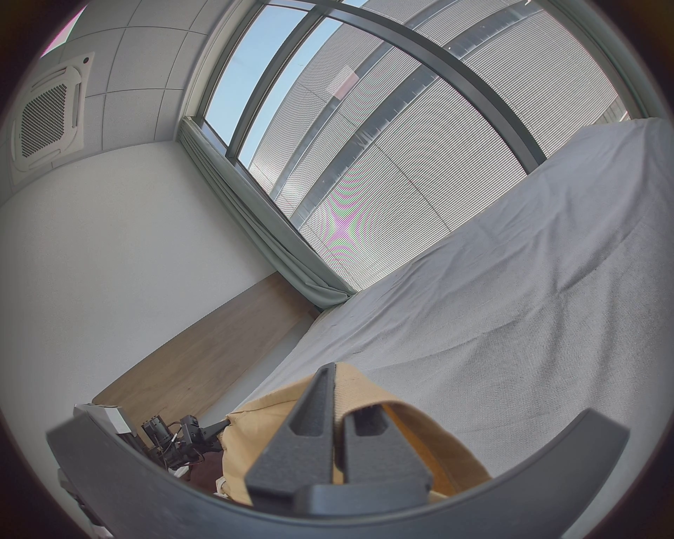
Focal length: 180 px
1. Depth reading at the point at (218, 283)?
roughly 1051 mm
2. Guess how far the point at (458, 305) is from the lens.
roughly 335 mm
3. In terms of distance from the camera, does the point at (319, 308) exceed the point at (209, 275)? (yes/no)
yes
4. How much distance lies between the point at (319, 308) and the point at (376, 108), point to point?
roughly 1376 mm
5. Estimate the true distance between the point at (218, 283) and the point at (209, 275).
roughly 75 mm
6. Camera distance of the point at (343, 256)?
roughly 1206 mm
7. How distant is the point at (343, 256) from the point at (460, 417)?
roughly 1093 mm
